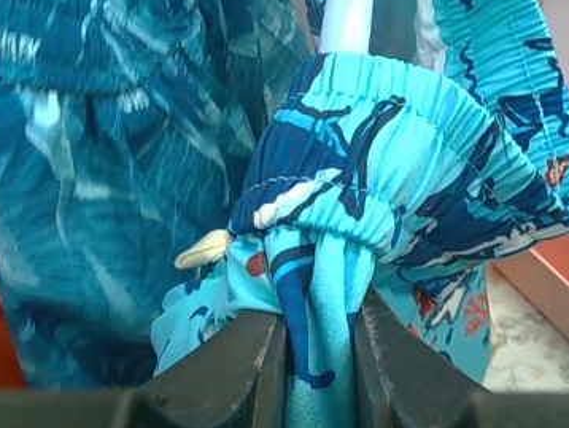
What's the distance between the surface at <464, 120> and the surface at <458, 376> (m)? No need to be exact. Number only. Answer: 0.06
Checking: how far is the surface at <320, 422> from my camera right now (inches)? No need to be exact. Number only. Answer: 4
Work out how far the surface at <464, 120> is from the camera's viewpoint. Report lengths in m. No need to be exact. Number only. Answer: 0.13
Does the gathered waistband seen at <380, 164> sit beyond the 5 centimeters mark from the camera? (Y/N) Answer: Y.
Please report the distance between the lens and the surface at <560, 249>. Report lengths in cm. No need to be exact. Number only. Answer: 67
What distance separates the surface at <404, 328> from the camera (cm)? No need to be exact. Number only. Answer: 10
